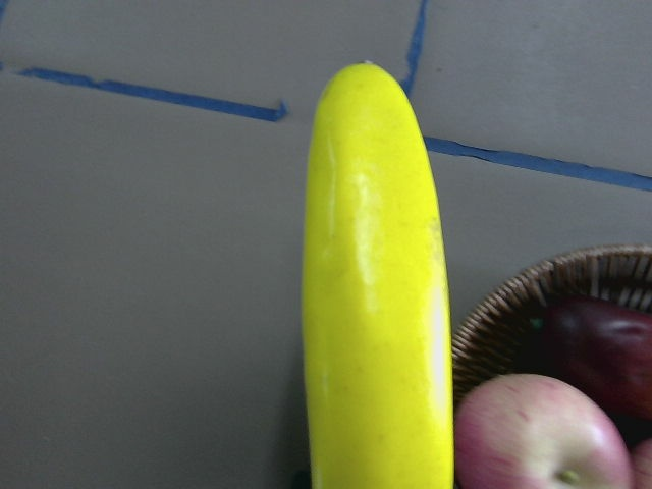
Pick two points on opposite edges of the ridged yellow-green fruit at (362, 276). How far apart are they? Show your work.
Physical span ≈ 3.8 cm
Endpoints: (303, 279), (445, 274)
Apparent span = sqrt((445 - 303)^2 + (279 - 274)^2) = 142 px
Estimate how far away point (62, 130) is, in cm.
41.0
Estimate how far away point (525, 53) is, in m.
0.340
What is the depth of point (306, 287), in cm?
13.0
